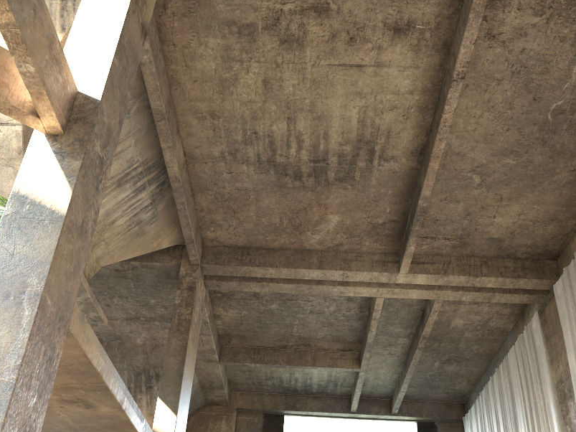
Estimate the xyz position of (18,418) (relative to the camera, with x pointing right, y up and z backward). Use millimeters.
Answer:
(-2211, -1651, -5040)

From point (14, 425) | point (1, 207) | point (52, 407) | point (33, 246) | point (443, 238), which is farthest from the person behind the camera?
point (443, 238)

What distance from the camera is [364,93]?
1083 cm

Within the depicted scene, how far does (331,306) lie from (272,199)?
15.2ft

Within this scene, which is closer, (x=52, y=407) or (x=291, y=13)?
(x=52, y=407)

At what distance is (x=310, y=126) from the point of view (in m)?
11.5

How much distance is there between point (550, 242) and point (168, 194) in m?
8.35

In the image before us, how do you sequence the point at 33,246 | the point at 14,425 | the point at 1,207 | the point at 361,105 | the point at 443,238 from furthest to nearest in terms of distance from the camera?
the point at 443,238 → the point at 361,105 → the point at 1,207 → the point at 33,246 → the point at 14,425

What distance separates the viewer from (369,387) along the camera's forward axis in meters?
21.0

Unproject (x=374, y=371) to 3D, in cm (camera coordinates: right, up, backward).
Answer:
(277, -499, -1989)

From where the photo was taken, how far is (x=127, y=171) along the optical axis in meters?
11.8

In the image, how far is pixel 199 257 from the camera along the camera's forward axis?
14204mm

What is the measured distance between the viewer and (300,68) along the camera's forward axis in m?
10.5

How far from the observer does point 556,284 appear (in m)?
13.8

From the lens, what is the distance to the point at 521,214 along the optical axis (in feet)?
43.1

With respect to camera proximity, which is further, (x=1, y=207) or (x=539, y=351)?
(x=539, y=351)

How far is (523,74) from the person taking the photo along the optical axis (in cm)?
1034

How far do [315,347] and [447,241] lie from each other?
6384mm

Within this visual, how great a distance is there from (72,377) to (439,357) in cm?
1379

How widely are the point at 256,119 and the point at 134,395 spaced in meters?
10.5

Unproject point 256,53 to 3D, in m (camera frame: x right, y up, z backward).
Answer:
(-0.50, 2.56, -10.31)

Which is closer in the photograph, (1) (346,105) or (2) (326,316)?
(1) (346,105)

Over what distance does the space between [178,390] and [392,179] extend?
19.7 feet
